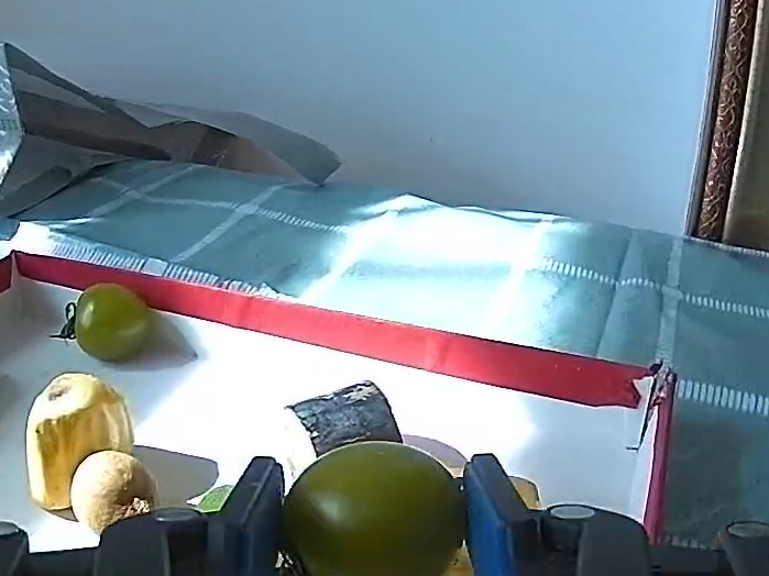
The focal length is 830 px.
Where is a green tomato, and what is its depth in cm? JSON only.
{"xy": [113, 323], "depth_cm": 34.9}
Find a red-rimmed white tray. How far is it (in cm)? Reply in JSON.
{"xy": [584, 428], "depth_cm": 30.7}
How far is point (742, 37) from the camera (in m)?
0.490
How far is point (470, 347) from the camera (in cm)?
32.7
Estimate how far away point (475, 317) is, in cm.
41.6
